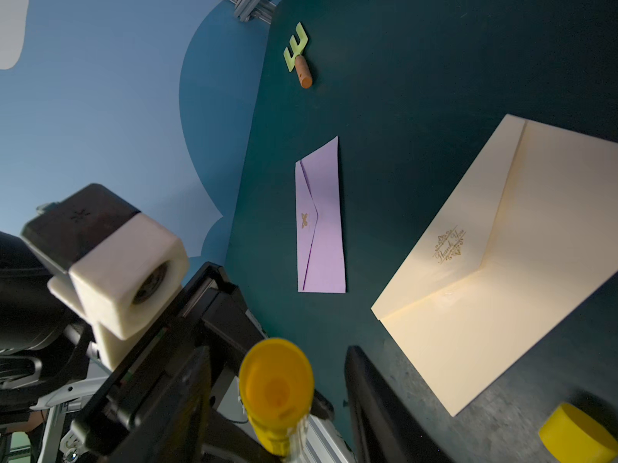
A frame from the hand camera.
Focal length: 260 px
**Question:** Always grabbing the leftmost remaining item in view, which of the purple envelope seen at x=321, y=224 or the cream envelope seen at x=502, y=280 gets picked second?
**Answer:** the cream envelope

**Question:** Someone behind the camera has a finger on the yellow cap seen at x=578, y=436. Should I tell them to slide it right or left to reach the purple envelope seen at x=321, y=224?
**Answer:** left

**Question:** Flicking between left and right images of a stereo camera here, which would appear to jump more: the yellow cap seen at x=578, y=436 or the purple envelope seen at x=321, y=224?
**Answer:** the yellow cap

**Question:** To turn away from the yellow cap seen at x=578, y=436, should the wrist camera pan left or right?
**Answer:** left

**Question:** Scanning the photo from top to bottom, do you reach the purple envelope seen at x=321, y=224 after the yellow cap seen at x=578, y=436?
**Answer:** no

